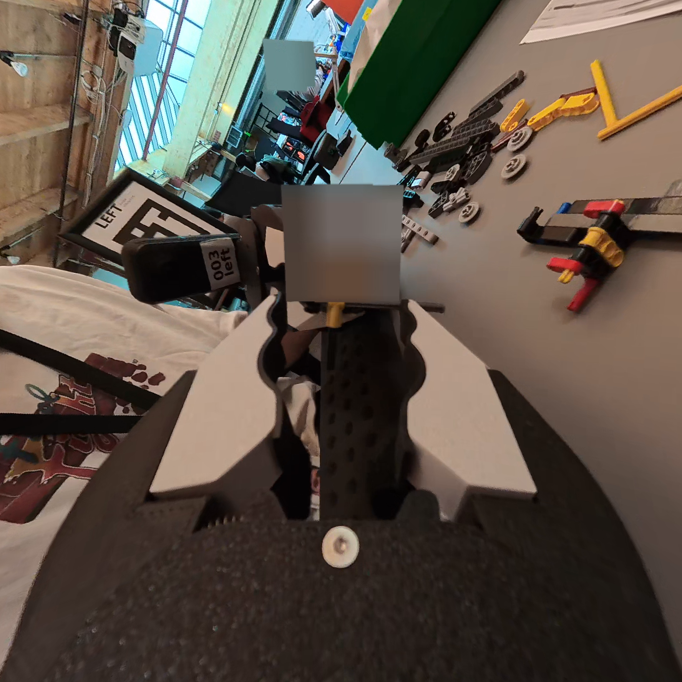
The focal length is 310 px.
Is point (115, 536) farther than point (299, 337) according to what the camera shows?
No

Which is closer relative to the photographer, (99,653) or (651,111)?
(99,653)

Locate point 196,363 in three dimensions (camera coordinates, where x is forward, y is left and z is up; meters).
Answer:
(0.351, 0.162, -0.024)

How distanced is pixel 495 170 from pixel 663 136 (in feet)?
0.372

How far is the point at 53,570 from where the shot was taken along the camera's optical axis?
5.2 cm

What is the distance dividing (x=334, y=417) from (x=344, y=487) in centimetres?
6.1

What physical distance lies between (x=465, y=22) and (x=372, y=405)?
0.489m

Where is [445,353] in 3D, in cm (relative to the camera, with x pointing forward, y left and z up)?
(9.7, -3.3, -0.4)

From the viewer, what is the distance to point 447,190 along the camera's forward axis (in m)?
0.279

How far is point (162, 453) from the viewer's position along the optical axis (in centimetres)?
7.0

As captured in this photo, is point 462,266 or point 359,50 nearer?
point 462,266

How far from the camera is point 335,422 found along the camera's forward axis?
0.257 meters

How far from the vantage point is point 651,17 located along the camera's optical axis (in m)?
0.175

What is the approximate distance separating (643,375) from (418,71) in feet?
1.538

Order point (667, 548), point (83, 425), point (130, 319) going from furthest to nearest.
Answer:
1. point (130, 319)
2. point (83, 425)
3. point (667, 548)

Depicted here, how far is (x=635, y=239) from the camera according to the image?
0.450 feet

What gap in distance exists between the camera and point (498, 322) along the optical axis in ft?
0.602

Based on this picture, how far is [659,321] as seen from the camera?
0.391ft

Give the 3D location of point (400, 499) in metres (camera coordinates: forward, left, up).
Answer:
(0.168, -0.032, -0.085)

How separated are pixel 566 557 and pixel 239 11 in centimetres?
733.5

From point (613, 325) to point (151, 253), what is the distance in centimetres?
26.4

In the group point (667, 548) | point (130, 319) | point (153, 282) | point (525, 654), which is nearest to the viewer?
point (525, 654)

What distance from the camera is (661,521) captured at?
99 mm
